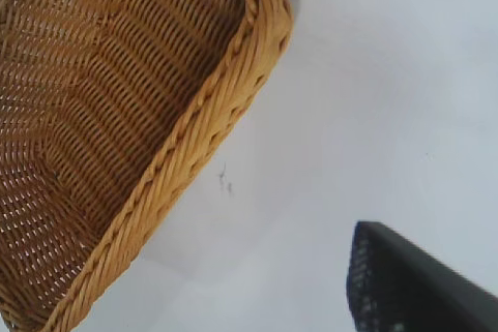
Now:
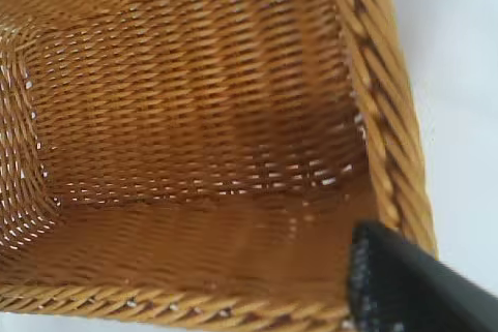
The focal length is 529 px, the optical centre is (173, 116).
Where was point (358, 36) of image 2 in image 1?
moved
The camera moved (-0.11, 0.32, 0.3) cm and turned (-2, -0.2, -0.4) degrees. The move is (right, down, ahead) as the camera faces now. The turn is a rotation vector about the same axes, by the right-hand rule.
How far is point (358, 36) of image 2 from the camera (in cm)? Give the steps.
Match in image 1: it moved, so can't triangulate
Depth by eye ~ 18.2 cm
